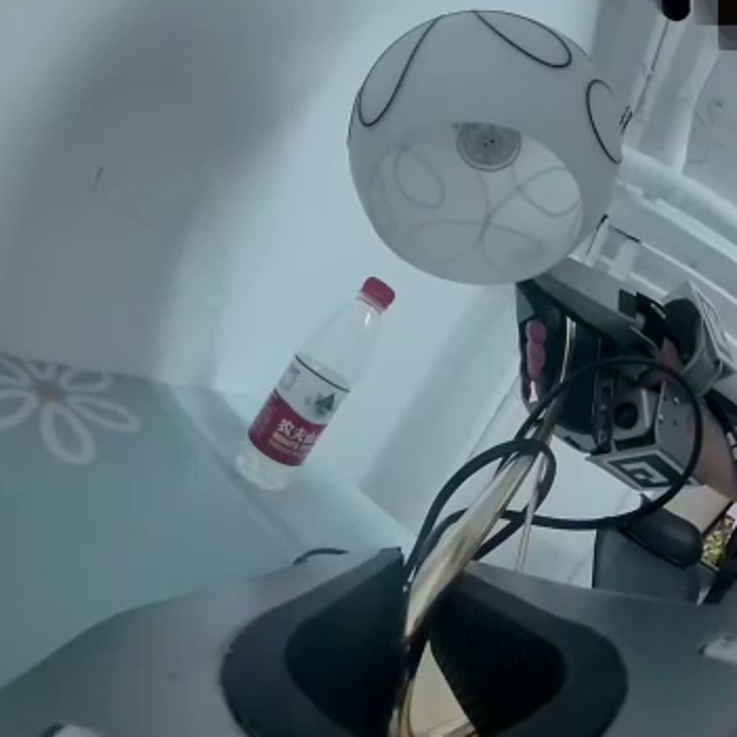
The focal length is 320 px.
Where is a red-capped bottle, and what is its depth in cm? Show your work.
Location: (326, 368)
Endpoints: (289, 363), (344, 399)
Apparent size = √((344 - 289)² + (399 - 363)²) = 66 px
True size ≈ 5.8 cm
Depth = focal length × true size / apparent size = 320 × 5.8 / 66 = 28.1 cm
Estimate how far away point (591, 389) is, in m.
0.20
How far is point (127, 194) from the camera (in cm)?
19.0
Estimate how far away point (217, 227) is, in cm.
28.6
